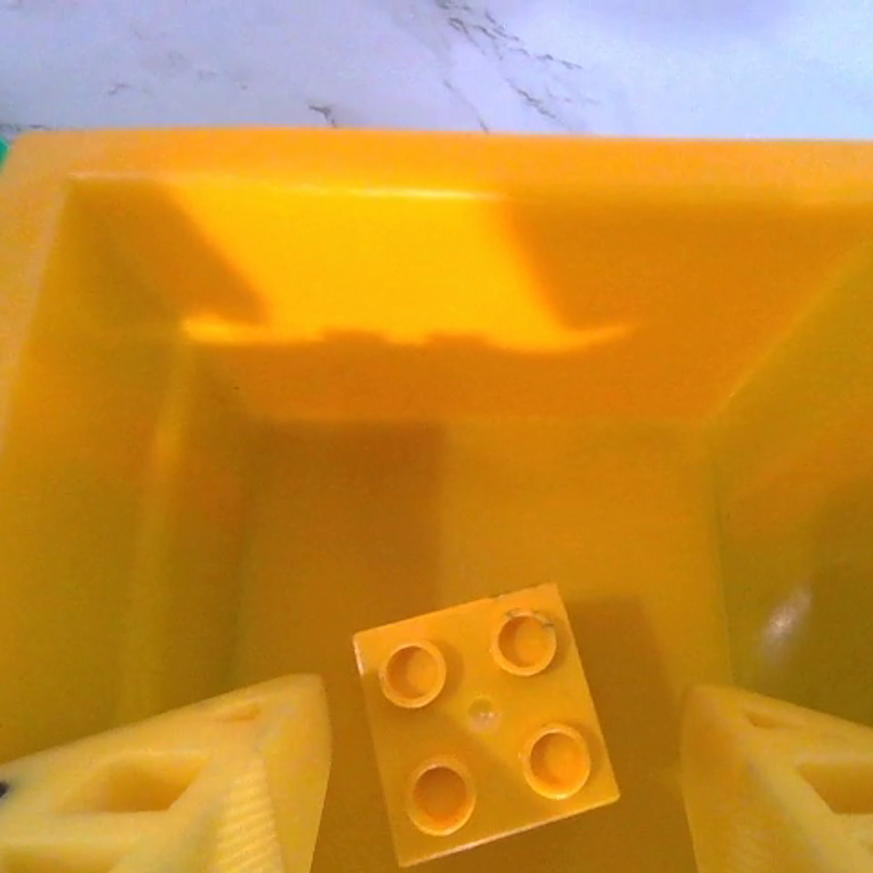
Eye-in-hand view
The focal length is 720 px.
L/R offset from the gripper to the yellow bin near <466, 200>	left: 0.005 m
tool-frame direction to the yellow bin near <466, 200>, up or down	up
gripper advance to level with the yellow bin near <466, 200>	0.020 m
